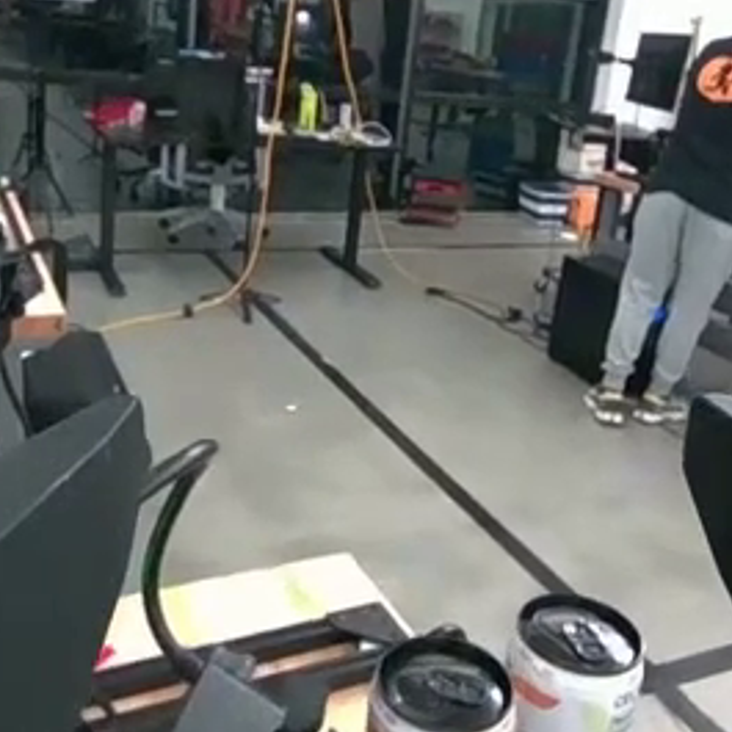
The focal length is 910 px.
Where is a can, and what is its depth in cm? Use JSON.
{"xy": [440, 697], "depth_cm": 34.3}
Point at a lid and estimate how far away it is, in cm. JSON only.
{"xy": [581, 636], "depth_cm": 38.7}
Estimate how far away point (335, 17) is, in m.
4.940
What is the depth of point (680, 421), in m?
3.493
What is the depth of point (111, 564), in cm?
9.4
